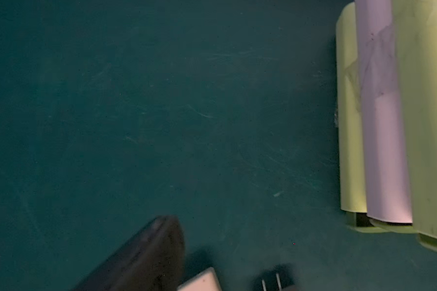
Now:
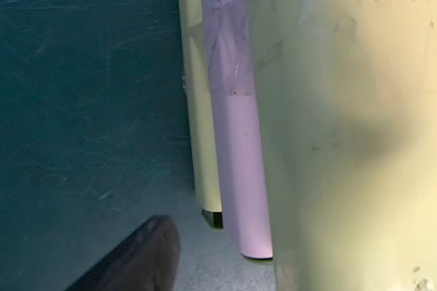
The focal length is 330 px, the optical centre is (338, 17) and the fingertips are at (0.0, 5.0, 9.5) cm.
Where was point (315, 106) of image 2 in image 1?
out of view
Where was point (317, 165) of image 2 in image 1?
out of view
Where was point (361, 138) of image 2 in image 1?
out of view
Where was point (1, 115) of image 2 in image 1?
[228, 122]
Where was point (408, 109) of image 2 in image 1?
out of view
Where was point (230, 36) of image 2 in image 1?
[380, 54]
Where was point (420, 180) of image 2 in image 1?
out of view
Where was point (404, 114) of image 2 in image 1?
out of view
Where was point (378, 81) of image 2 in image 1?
out of view
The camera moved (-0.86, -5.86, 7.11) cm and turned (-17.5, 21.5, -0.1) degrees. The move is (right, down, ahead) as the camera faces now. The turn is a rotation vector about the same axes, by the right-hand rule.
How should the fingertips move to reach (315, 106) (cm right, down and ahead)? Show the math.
In image 1: out of view, so can't triangulate
Depth by eye ≈ 10.8 cm
Right of the camera ≈ -0.8 cm
Down from the camera ≈ 2.7 cm
Offset = (right, down, depth) - fingertips = (-0.8, 2.7, 10.8) - (0.0, 5.0, 9.5) = (-0.8, -2.3, 1.3) cm
Between the fingers? no
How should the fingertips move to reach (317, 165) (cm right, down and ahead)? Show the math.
In image 1: out of view, so can't triangulate
Depth by eye ≈ 10.8 cm
Right of the camera ≈ -0.7 cm
Down from the camera ≈ 4.5 cm
Offset = (right, down, depth) - fingertips = (-0.7, 4.5, 10.8) - (0.0, 5.0, 9.5) = (-0.7, -0.5, 1.3) cm
Between the fingers? maybe
